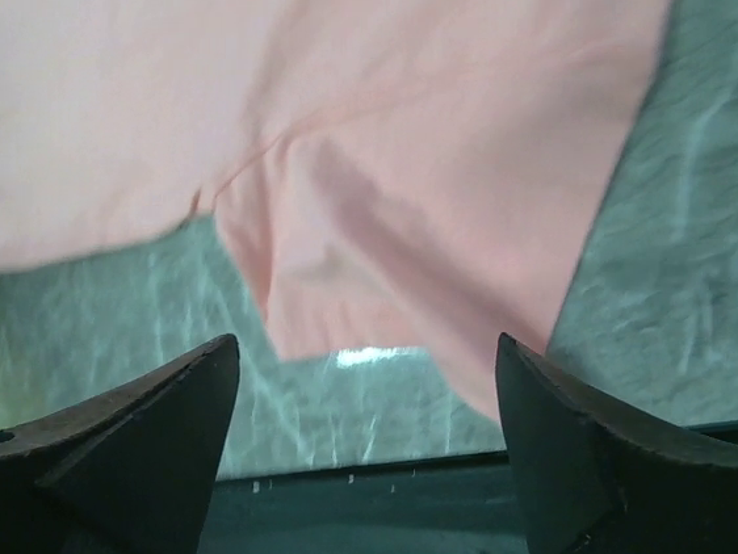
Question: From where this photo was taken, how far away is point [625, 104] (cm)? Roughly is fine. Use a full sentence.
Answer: In camera coordinates, point [625, 104] has a depth of 20 cm.

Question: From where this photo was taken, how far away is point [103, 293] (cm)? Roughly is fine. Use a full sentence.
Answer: In camera coordinates, point [103, 293] has a depth of 37 cm.

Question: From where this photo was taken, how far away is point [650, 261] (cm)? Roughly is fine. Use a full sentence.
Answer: In camera coordinates, point [650, 261] has a depth of 20 cm.

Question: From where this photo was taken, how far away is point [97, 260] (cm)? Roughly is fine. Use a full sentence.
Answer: In camera coordinates, point [97, 260] has a depth of 36 cm.

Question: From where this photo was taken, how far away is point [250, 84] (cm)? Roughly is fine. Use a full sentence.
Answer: In camera coordinates, point [250, 84] has a depth of 27 cm.

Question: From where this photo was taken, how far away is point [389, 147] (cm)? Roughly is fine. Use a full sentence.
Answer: In camera coordinates, point [389, 147] has a depth of 24 cm.

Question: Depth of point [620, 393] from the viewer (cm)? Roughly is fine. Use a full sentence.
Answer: Measured from the camera, point [620, 393] is 22 cm away.

